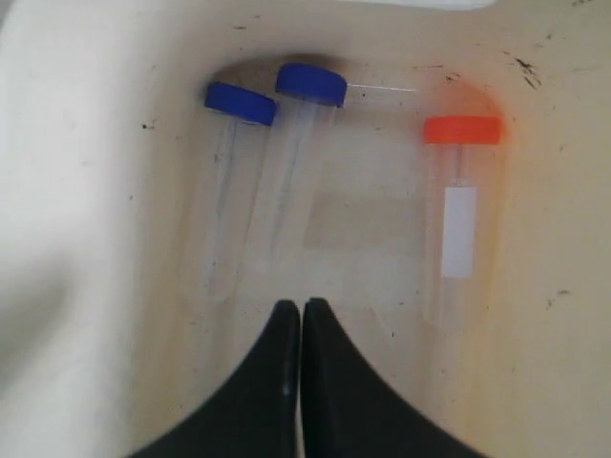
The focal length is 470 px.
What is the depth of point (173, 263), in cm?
24.7
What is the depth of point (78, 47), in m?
0.142
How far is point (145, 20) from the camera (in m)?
0.159
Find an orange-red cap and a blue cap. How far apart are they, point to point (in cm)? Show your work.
Orange-red cap: at (446, 129), depth ~ 21.9 cm
Blue cap: at (304, 81), depth ~ 21.3 cm
Offset across the image ~ 6.9 cm
Depth offset = 21.9 - 21.3 = 0.6 cm
Total distance = sqrt(offset across the image**2 + depth offset**2) = sqrt(6.9**2 + 0.6**2) = 6.9 cm
